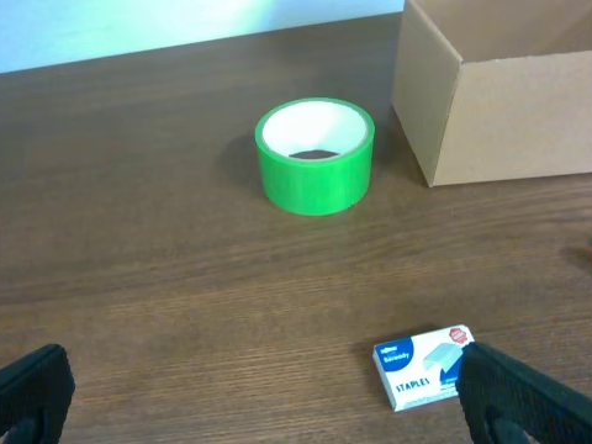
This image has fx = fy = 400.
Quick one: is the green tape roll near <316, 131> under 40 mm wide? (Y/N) N.
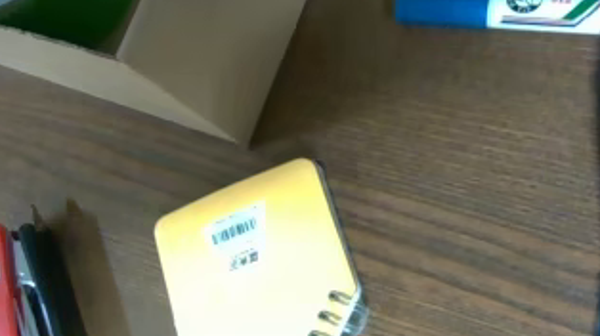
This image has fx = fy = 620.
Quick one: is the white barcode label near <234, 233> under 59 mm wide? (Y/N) Y.
